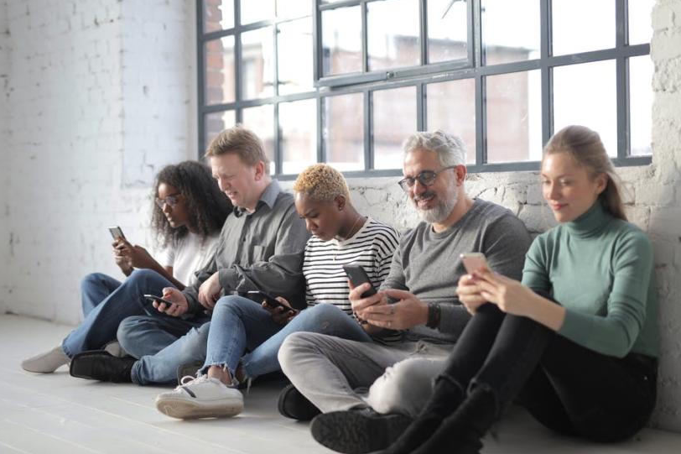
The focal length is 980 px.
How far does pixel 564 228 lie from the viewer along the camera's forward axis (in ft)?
10.6

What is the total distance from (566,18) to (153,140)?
299cm

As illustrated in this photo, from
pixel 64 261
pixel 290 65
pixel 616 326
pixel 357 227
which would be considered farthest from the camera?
pixel 64 261

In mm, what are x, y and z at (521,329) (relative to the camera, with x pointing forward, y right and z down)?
(2734, 502, 284)

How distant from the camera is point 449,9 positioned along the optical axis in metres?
4.54

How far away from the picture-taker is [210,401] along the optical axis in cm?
359

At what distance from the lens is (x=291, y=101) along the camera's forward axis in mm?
5531

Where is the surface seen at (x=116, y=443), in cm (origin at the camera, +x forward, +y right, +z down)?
(332, -75, 73)

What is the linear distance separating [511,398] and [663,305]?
36.1 inches

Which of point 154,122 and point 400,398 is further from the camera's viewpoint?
point 154,122

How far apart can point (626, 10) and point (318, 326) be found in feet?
5.65

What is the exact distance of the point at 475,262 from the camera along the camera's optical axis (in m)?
2.86

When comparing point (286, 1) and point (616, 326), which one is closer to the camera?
point (616, 326)

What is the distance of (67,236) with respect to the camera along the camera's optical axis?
6602 millimetres

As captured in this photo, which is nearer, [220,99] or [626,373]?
[626,373]

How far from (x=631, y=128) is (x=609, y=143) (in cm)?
11

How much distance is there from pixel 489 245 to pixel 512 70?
1.13 m

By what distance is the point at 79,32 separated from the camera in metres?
6.37

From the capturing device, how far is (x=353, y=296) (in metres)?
3.34

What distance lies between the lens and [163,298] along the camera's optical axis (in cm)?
434

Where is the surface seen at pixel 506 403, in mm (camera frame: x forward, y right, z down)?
(2698, 453, 482)

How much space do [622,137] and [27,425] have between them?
2517 millimetres

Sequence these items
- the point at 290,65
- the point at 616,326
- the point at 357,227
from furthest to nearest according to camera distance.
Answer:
1. the point at 290,65
2. the point at 357,227
3. the point at 616,326
